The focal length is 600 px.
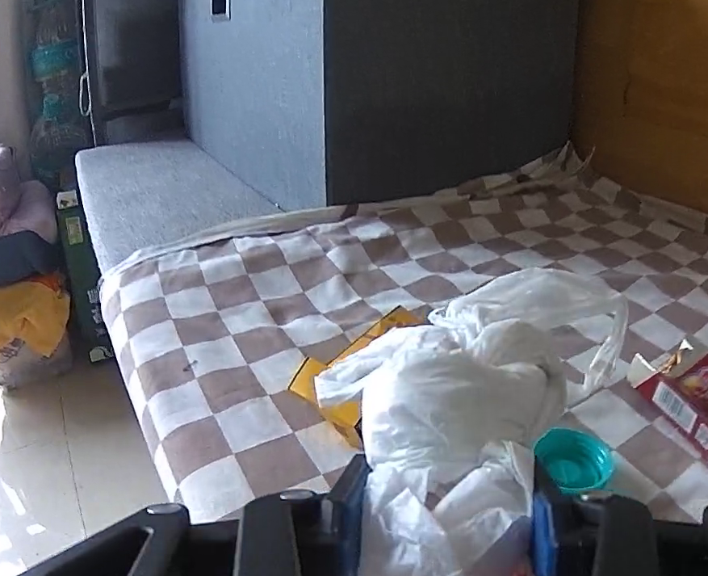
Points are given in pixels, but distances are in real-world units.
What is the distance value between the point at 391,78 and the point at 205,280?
277 mm

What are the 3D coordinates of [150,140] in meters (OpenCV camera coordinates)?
(-0.425, -0.303, 1.172)

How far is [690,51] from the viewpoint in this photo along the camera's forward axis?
1.847 ft

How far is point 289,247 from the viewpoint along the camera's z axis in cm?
55.6

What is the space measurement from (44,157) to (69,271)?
0.41 m

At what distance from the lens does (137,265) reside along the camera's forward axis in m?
0.53

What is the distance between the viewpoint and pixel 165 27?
1.13m

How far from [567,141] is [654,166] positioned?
0.425ft

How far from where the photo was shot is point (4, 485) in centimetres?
105.8

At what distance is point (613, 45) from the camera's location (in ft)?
2.15

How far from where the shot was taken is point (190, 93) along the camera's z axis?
107.6 centimetres

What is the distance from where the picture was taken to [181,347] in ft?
1.38

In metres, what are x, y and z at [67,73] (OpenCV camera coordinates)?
(-0.809, -0.594, 1.463)

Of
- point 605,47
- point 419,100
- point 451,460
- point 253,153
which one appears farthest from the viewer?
point 253,153

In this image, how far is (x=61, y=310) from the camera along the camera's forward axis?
129.5 cm

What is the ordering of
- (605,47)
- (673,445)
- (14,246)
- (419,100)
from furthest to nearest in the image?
1. (14,246)
2. (605,47)
3. (419,100)
4. (673,445)

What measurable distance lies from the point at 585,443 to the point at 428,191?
0.41m

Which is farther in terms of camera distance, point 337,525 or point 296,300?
point 296,300

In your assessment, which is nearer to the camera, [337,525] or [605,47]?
[337,525]

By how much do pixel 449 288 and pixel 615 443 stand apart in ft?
0.70

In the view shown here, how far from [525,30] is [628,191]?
237mm

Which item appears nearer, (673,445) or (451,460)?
(451,460)

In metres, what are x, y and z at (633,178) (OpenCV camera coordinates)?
(0.342, -0.142, 0.684)
